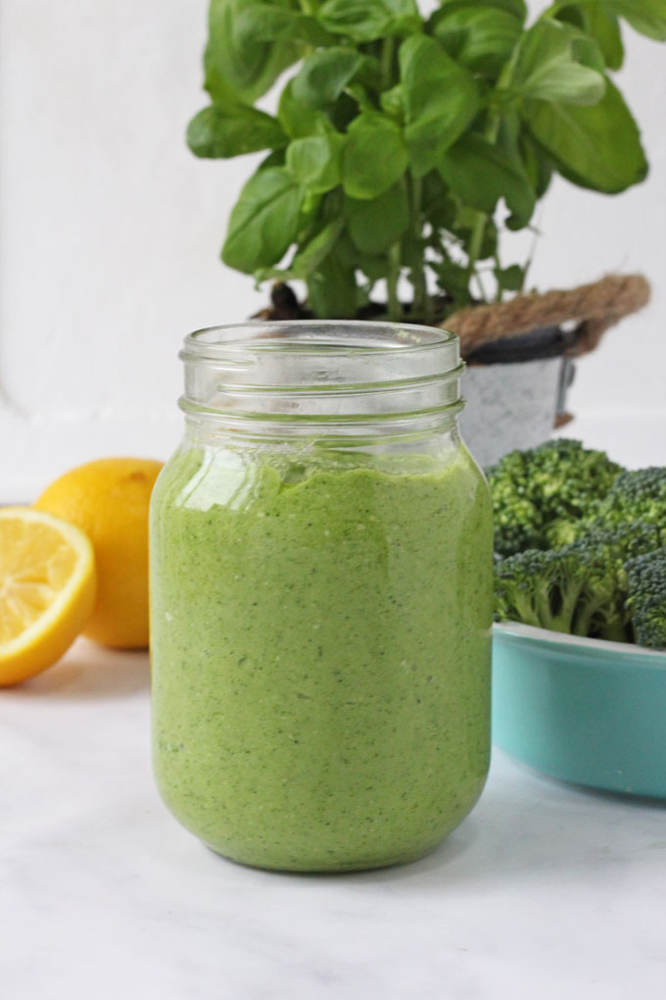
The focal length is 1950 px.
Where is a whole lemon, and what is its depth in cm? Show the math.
Location: (113, 540)
Edge pixels: (101, 460), (126, 648)
Size in pixels = sqrt((126 - 101)^2 + (648 - 460)^2) = 190 px
Real size ≈ 6.1 cm
Distance = focal length * real size / size in pixels = 1950 * 6.1 / 190 = 62.6 cm
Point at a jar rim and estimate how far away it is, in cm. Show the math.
Location: (321, 372)
Edge pixels: (186, 372), (463, 368)
Size in pixels = sqrt((463 - 186)^2 + (372 - 368)^2) = 277 px
Real size ≈ 6.8 cm
Distance = focal length * real size / size in pixels = 1950 * 6.8 / 277 = 47.9 cm
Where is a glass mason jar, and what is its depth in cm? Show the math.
Location: (322, 598)
Edge pixels: (318, 870), (322, 322)
Size in pixels = sqrt((322 - 318)^2 + (870 - 322)^2) = 548 px
Real size ≈ 13.3 cm
Distance = focal length * real size / size in pixels = 1950 * 13.3 / 548 = 47.3 cm
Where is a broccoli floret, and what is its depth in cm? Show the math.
Location: (547, 494)
Edge pixels: (496, 530), (604, 453)
Size in pixels = sqrt((604 - 496)^2 + (530 - 453)^2) = 133 px
Real size ≈ 3.9 cm
Distance = focal length * real size / size in pixels = 1950 * 3.9 / 133 = 57.2 cm
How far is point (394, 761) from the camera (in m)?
0.475
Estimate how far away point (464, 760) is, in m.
0.490
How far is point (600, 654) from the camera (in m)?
0.506
